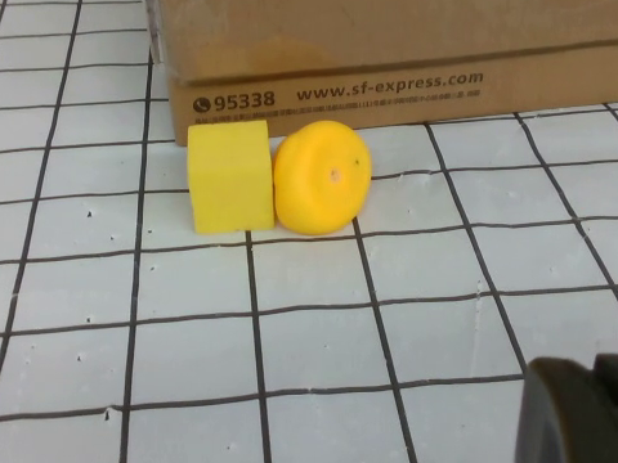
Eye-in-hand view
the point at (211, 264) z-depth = 32.8 cm
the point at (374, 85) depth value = 37.9 cm
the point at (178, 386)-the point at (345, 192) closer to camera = The point at (178, 386)
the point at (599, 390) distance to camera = 10.0 cm
